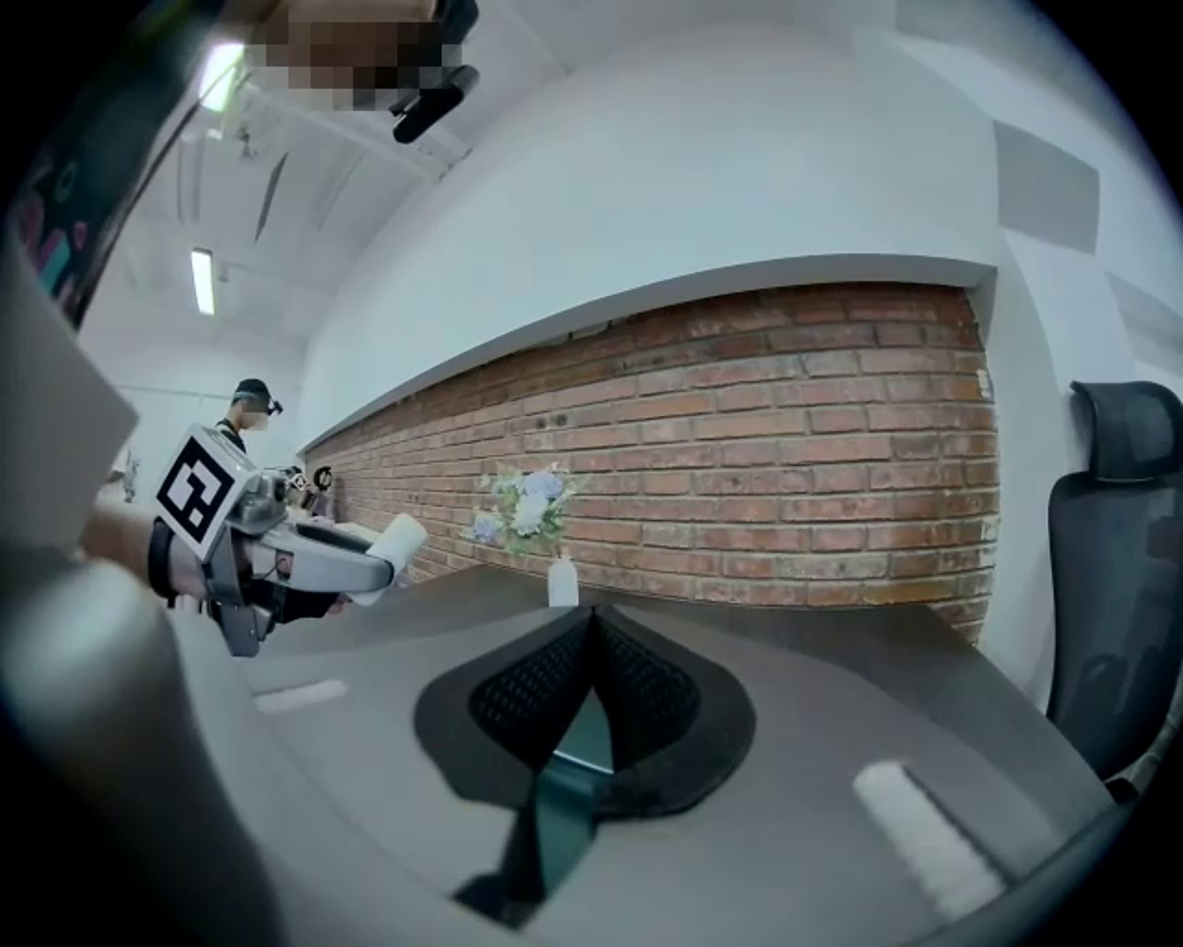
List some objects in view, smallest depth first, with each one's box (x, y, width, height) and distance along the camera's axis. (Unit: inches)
flower bouquet: [462, 464, 120, 141], 18.0 in
white vase: [547, 553, 32, 54], 20.7 in

